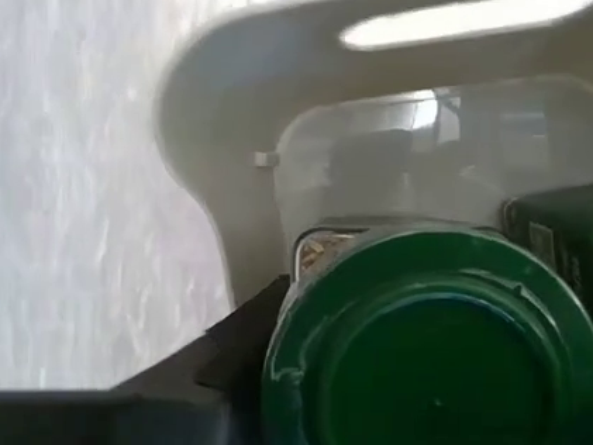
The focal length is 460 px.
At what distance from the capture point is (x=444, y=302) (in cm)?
5.9

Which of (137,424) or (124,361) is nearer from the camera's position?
(137,424)

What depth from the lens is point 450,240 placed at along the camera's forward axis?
6.1cm

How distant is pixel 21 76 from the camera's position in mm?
189

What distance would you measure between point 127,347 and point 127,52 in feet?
0.38

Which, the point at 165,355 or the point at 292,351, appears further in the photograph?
the point at 165,355

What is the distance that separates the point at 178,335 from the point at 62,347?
47 mm

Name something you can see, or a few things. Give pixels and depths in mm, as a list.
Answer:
- green-lidded jar (435, 356): 60 mm

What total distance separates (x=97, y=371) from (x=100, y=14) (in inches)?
5.46

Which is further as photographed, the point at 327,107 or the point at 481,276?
the point at 327,107

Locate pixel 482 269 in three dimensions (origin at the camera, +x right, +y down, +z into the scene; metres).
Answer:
(0.025, 0.006, 0.060)

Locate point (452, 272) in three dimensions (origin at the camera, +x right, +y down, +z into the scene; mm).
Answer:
(21, 7, 60)

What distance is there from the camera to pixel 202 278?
0.602ft

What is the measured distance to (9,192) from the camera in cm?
19.3

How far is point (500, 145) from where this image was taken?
16.0 centimetres

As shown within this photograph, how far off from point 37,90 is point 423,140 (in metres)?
0.15

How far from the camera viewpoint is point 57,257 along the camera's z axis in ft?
0.63

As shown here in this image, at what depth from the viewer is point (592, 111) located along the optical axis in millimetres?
155
